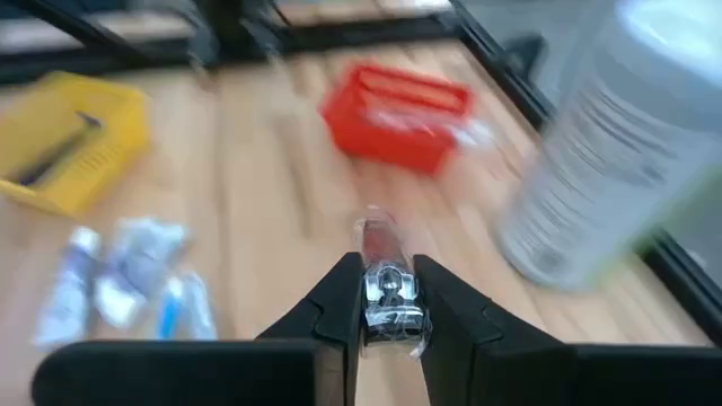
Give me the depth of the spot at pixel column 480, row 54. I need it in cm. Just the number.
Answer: 56.3
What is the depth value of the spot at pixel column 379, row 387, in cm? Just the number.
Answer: 27.6
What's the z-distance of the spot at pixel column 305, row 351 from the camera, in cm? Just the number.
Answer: 3.5
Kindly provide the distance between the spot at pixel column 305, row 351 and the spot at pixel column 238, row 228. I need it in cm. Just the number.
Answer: 34.5
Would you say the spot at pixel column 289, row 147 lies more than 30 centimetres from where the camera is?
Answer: Yes.
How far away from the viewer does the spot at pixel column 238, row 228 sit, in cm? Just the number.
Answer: 36.2
